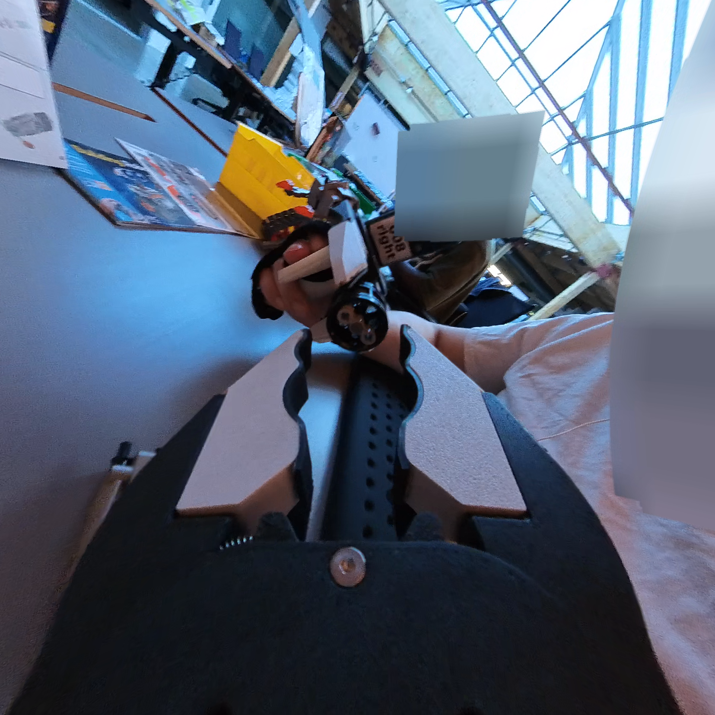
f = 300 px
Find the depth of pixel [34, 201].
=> about 235 mm
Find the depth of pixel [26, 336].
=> about 169 mm
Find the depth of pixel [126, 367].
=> about 196 mm
